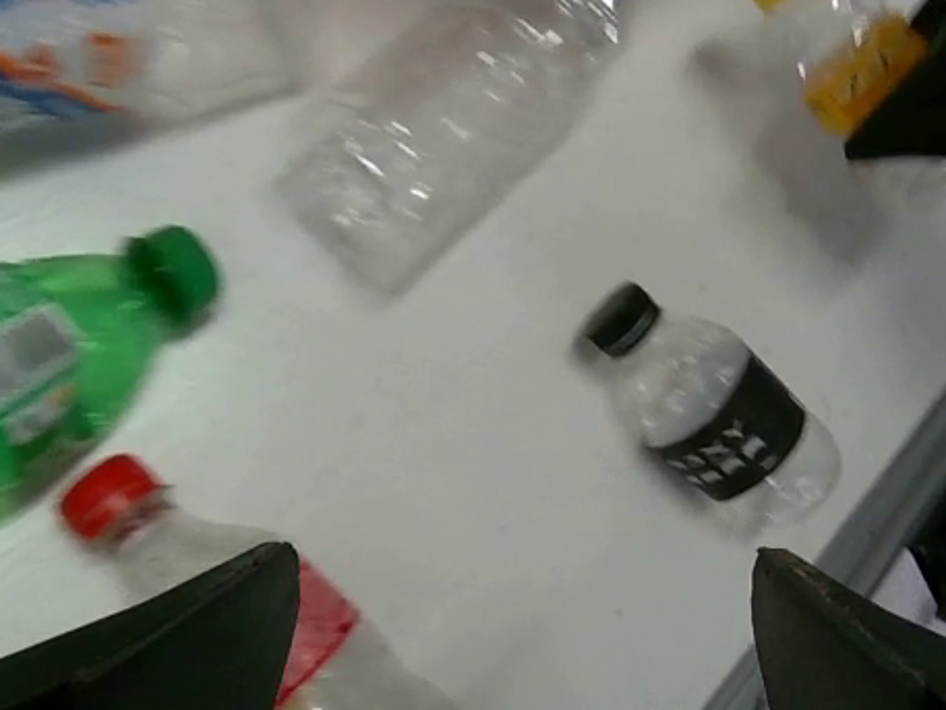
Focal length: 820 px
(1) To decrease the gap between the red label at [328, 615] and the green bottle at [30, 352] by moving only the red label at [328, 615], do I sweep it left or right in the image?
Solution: left
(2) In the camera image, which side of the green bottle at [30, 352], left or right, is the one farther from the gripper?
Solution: left
